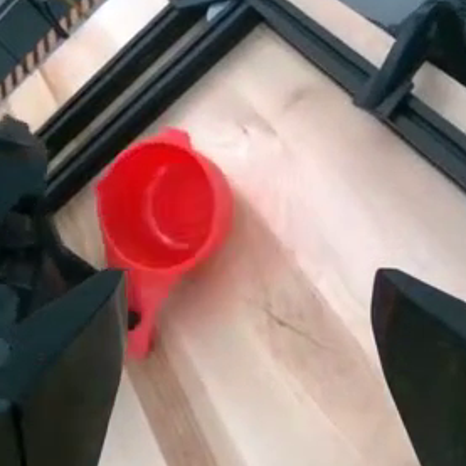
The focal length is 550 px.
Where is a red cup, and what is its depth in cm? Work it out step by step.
Position in the image: (158, 206)
Edges: (104, 255), (230, 225)
Apparent size = √((230 - 104)² + (255 - 225)²) = 130 px
True size ≈ 8.0 cm
Distance = focal length × true size / apparent size = 550 × 8.0 / 130 = 33.8 cm
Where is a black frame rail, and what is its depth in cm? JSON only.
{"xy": [332, 46], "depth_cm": 35.8}
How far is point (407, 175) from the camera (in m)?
0.31
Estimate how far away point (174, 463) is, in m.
0.30
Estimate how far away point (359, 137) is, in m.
0.34
